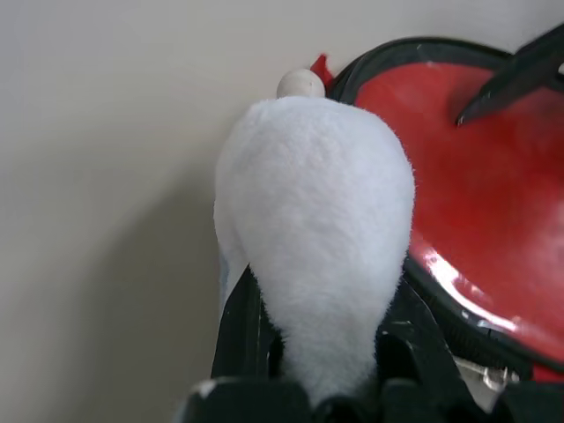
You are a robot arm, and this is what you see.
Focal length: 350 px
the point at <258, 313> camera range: 64 mm.
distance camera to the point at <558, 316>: 117 mm.
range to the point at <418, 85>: 179 mm.
